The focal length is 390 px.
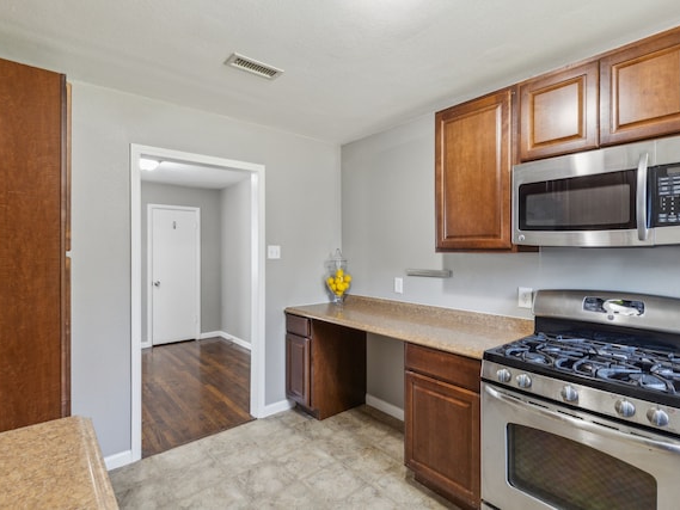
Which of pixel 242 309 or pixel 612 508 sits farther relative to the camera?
pixel 242 309

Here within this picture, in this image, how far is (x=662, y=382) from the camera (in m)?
1.27

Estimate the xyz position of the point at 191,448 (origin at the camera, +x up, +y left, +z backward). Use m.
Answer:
(-1.31, 1.00, -2.64)

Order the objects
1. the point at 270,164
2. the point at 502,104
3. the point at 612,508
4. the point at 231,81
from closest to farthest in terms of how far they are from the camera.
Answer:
the point at 612,508, the point at 502,104, the point at 231,81, the point at 270,164

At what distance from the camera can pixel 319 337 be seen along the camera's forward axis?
9.88 feet

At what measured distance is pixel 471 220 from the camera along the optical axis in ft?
6.93

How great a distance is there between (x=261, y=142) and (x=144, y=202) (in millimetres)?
2912

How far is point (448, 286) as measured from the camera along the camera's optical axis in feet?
8.81

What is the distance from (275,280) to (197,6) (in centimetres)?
202

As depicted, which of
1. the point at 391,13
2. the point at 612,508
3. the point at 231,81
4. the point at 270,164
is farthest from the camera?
the point at 270,164

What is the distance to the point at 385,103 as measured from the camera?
2.62 metres

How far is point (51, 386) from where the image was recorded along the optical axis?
1499 mm

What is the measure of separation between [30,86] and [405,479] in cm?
258

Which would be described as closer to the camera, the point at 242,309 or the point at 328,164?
the point at 328,164

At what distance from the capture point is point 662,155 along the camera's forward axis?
1450mm

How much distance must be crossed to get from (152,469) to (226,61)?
244cm

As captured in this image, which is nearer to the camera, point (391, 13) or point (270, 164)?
point (391, 13)

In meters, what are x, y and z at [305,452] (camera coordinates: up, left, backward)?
(-1.31, 0.23, -2.57)

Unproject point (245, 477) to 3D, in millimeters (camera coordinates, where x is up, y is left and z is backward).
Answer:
(-1322, 558, -2317)

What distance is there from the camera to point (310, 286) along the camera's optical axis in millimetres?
3433

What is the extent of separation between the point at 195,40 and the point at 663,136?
2084mm

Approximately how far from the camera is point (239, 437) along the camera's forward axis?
2789 mm

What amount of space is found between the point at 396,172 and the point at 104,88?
2033 millimetres
